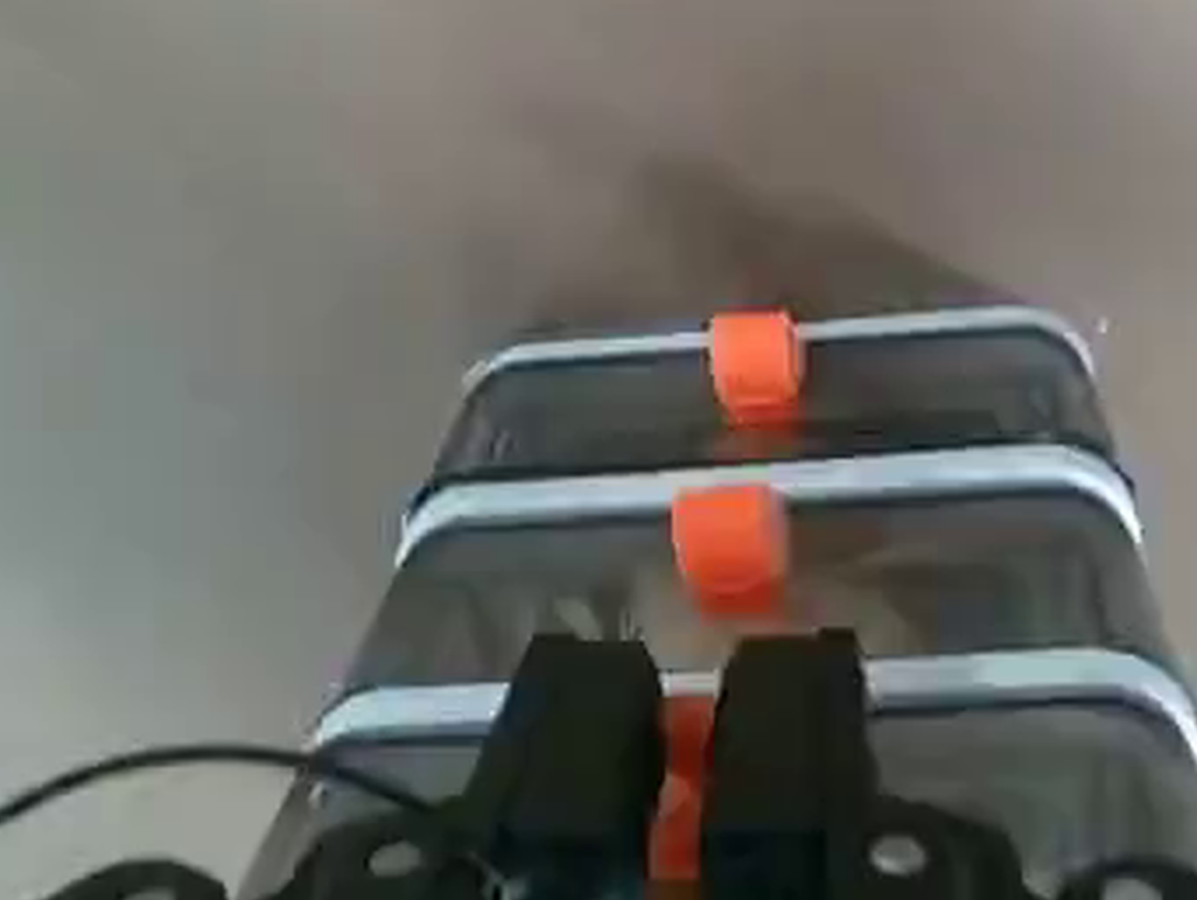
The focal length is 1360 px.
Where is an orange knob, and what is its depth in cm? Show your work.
Position in the image: (729, 537)
Endpoints: (731, 485), (731, 621)
Apparent size = 621 - 485 = 136 px
Actual size ≈ 2.1 cm
Depth = focal length · actual size / apparent size = 1360 · 2.1 / 136 = 21.0 cm
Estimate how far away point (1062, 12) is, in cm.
24.5
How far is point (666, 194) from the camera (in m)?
0.266
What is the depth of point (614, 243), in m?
0.272
